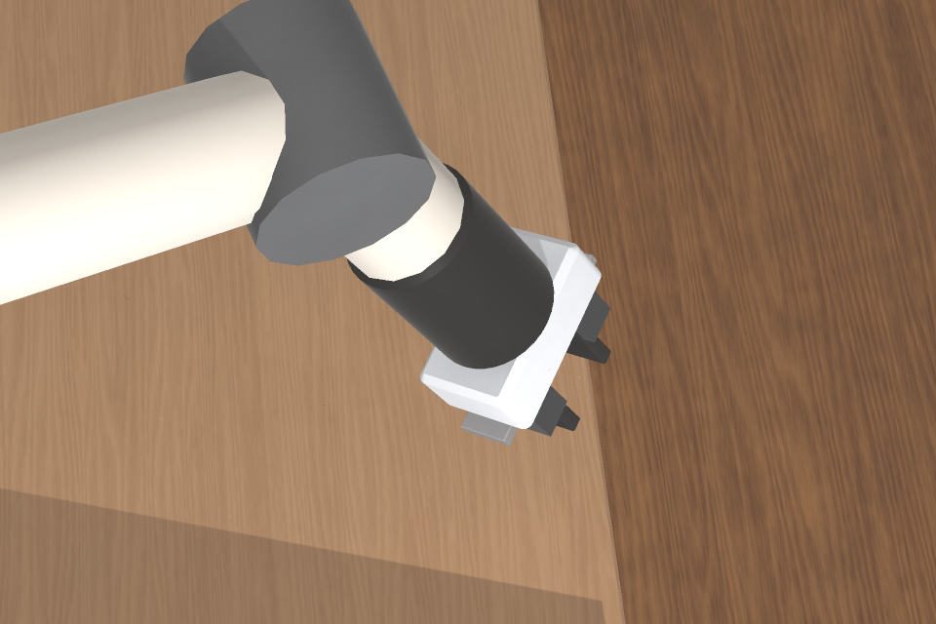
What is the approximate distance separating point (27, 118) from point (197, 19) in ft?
0.428

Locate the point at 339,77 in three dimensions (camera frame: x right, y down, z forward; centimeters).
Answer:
(-4.3, -7.8, 61.4)

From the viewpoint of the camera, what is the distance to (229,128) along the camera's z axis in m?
0.593

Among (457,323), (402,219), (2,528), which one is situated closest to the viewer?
(402,219)

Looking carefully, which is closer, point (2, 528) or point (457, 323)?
point (457, 323)

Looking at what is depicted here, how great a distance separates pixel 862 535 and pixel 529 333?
1.082 meters

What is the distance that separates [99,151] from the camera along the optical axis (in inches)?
22.32

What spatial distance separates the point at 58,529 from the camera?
1095 mm

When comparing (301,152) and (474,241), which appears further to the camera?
(474,241)

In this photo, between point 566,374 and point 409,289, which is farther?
point 566,374

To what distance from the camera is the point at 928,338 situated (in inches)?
71.61

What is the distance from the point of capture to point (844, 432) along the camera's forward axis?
1780mm

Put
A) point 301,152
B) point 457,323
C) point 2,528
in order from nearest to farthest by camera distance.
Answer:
point 301,152, point 457,323, point 2,528

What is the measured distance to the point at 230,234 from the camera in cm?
117.3

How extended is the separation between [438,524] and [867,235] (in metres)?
0.900

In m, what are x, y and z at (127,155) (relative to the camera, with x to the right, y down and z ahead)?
(-0.105, -0.048, 0.571)

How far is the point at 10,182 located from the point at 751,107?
4.770ft

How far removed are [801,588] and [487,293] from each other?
1.091 meters

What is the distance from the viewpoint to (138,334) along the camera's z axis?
1145 millimetres

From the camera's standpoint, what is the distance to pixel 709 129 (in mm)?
1915

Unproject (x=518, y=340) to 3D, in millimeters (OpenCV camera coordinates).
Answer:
(20, 11, 732)

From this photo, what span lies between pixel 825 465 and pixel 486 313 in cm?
111.8

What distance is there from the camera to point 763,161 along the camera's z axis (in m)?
1.900
